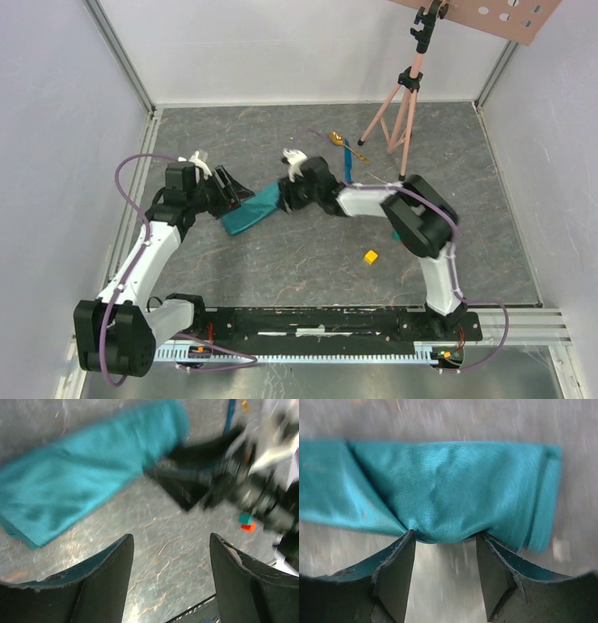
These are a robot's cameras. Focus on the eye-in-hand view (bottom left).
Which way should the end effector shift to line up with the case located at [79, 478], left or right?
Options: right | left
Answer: left
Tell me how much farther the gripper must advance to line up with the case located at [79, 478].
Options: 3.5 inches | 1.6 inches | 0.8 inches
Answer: 3.5 inches
